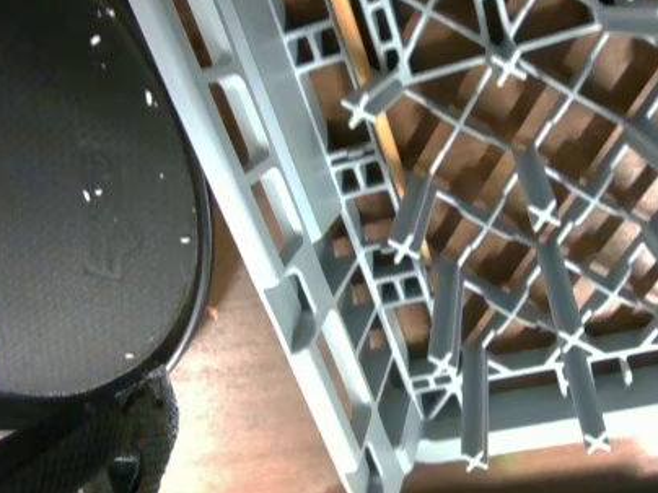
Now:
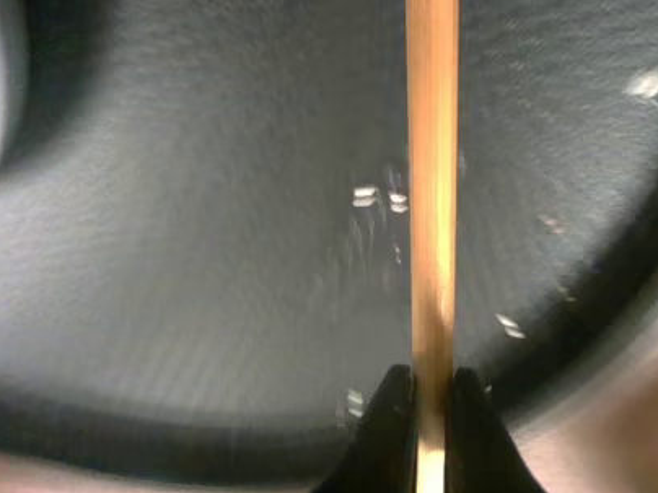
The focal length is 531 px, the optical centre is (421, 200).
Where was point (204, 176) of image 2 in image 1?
[32, 241]
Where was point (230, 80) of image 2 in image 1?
[23, 190]
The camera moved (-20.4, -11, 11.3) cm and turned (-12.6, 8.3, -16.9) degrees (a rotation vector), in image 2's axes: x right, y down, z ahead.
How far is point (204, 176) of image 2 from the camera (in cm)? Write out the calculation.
In image 1: (32, 241)
Lens distortion: small
Without the rotation = (32, 241) rotated by (12.6, -8.3, 16.9) degrees = (-93, -25)
Parallax in x = -93 − 204 = -297 px
Pixels from centre = -93 − 421 = -514 px
Depth = (focal length × move right − pixels from centre × move ahead) ÷ parallax = (531 × (-20.4) − (-514) × 11.3) ÷ (-297) = (-10832.4 − (-5808.2)) ÷ (-297) = -5024.2 ÷ (-297) = 16.9 cm
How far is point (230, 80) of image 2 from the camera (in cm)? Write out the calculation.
In image 1: (23, 190)
Lens distortion: small
Without the rotation = (23, 190) rotated by (12.6, -8.3, 16.9) degrees = (-98, -91)
Parallax in x = -98 − 230 = -328 px
Pixels from centre = -98 − 421 = -519 px
Depth = (focal length × move right − pixels from centre × move ahead) ÷ parallax = (531 × (-20.4) − (-519) × 11.3) ÷ (-328) = (-10832.4 − (-5864.7)) ÷ (-328) = -4967.7 ÷ (-328) = 15.1 cm
